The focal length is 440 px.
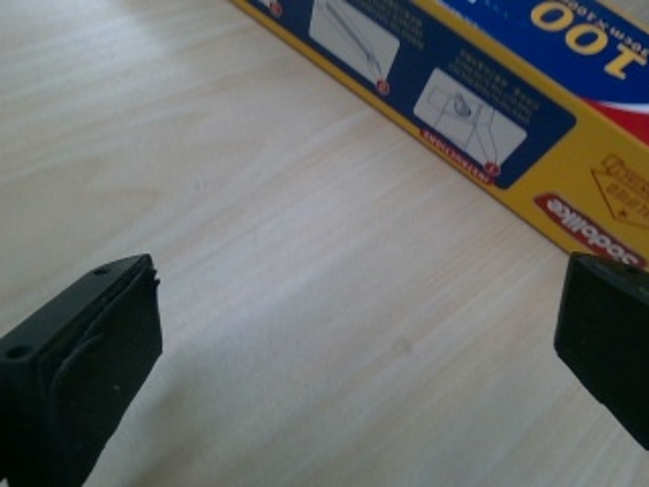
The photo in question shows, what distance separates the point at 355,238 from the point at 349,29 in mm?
77

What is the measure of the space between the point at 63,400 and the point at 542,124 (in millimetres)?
142

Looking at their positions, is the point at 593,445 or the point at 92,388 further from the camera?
the point at 593,445

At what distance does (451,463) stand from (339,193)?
0.092 metres

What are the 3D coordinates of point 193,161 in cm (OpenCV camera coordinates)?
(-4.6, -2.9, 15.2)

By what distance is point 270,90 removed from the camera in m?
0.172

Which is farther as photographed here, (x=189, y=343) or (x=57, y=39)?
(x=57, y=39)

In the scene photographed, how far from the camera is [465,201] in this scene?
166 mm

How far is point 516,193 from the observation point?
0.161 meters

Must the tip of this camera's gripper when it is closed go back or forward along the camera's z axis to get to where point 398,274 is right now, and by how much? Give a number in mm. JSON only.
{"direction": "forward", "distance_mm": 34}

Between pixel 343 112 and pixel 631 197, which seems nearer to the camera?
pixel 631 197

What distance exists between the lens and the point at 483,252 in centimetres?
15.8

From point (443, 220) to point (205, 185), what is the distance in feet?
0.279

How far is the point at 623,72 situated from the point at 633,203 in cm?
4.0

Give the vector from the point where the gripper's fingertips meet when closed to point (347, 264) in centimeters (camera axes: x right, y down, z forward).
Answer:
(0.1, -0.1, 3.2)

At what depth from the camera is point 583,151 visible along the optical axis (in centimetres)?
13.5

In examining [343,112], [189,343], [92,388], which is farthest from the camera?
[343,112]

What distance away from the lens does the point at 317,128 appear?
0.168 meters

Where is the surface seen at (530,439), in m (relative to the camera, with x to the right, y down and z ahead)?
(0.062, 0.059, 0.133)

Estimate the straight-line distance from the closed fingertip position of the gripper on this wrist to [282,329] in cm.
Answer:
3.3

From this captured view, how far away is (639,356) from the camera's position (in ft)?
0.241

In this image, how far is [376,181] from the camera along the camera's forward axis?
0.533 ft

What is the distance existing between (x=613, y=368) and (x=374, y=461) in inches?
2.71

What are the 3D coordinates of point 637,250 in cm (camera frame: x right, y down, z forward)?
(10.1, 0.2, 14.4)

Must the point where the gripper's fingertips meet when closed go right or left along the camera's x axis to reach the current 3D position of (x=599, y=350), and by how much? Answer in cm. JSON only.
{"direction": "right", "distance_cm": 4.4}

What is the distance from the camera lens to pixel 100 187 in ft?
0.465

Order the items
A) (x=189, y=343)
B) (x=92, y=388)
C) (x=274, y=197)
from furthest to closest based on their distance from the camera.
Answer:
(x=274, y=197) > (x=189, y=343) > (x=92, y=388)
